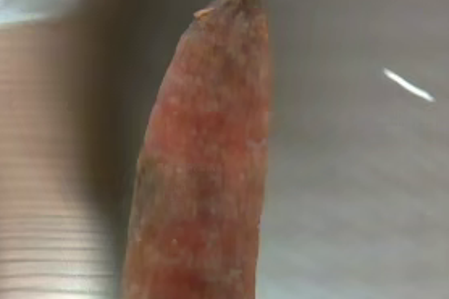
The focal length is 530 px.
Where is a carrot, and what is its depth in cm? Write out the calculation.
Location: (194, 217)
Endpoints: (132, 217), (259, 230)
Span in the image = √((259 - 132)² + (230 - 217)²) = 128 px
Actual span ≈ 1.9 cm
Distance from the camera = focal length × actual span / span in the image = 530 × 1.9 / 128 = 7.9 cm
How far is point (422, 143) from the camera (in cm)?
20.5
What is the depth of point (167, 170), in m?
0.074
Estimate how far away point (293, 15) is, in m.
0.200
